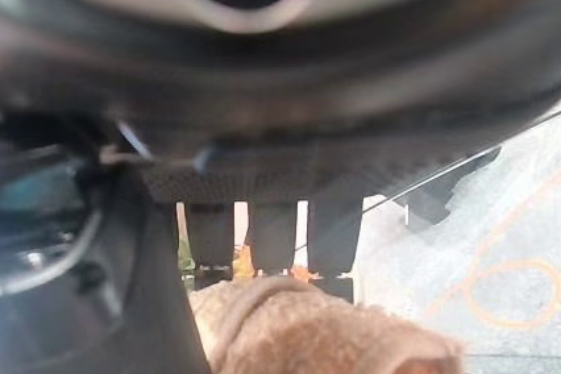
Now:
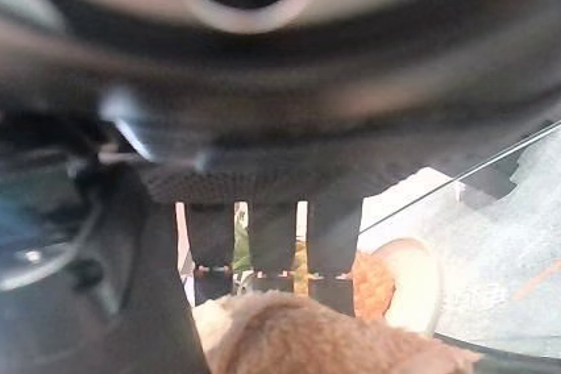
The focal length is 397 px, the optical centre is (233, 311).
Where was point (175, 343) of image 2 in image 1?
on the gripper
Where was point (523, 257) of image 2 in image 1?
[453, 279]
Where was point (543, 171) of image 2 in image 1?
[474, 201]
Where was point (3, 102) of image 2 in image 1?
on the gripper
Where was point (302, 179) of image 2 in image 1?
on the gripper
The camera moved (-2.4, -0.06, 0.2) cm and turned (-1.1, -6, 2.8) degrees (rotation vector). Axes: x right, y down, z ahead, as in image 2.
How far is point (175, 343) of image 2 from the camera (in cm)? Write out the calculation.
In image 1: it moves with the camera, so can't triangulate
Estimated depth ~ 6.8 cm
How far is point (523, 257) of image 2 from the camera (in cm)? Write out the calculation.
In image 1: (453, 279)
Lens distortion: small
Without the rotation = (453, 279) rotated by (1.1, 6, -2.8) degrees = (509, 256)
Parallax in x = 509 - 523 = -14 px
Pixels from centre = 509 - 233 = 276 px
Depth = (focal length * move right - pixels from centre * move ahead) / parallax = (397 * (-2.4) - 276 * 0.2) / (-14) = (-952.8 - 55.2) / (-14) = -1008 / (-14) = 72.0 cm
